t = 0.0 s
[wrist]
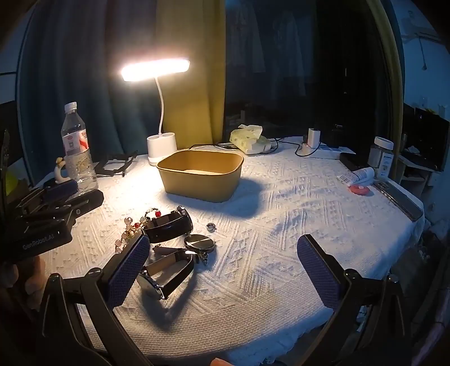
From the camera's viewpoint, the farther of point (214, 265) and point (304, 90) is point (304, 90).
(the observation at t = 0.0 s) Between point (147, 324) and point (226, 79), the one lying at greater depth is point (226, 79).
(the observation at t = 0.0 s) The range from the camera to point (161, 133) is 51.2cm.
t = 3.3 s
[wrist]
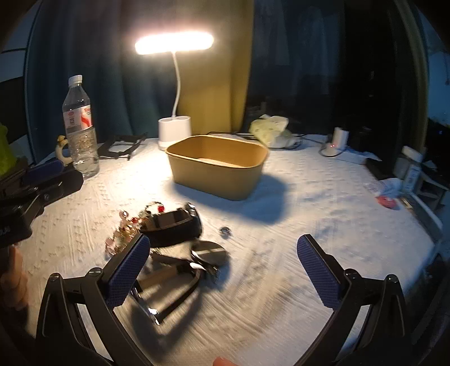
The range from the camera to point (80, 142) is 25.1cm.
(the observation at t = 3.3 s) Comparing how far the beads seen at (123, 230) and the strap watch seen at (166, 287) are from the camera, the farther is the beads.
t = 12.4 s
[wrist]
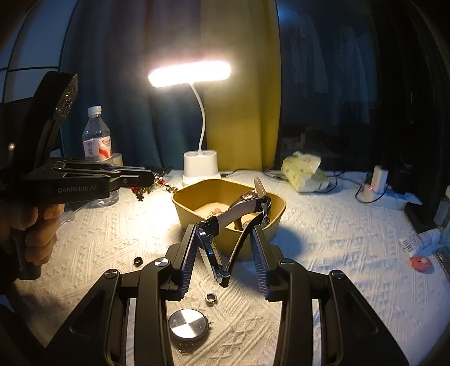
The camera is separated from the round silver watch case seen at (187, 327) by 11.7cm.
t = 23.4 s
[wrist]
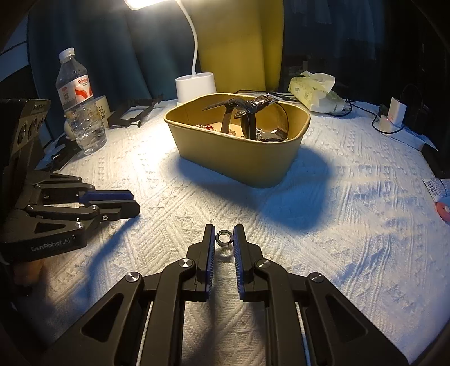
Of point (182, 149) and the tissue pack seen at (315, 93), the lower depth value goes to point (182, 149).
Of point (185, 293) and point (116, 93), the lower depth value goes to point (185, 293).
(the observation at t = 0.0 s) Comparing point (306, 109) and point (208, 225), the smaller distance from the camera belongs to point (208, 225).
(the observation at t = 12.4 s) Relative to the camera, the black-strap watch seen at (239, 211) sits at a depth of 13.2cm.
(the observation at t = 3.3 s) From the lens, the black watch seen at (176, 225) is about 15.4cm away.
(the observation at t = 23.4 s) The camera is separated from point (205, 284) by 6.8cm.
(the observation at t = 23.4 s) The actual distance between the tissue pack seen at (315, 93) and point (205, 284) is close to 35.6cm.
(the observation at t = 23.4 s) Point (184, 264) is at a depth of 7.6cm.
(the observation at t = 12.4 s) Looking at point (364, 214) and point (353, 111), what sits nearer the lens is point (364, 214).
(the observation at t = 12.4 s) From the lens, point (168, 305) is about 14.7cm away.
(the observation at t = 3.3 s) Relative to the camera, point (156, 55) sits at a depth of 37.7cm.
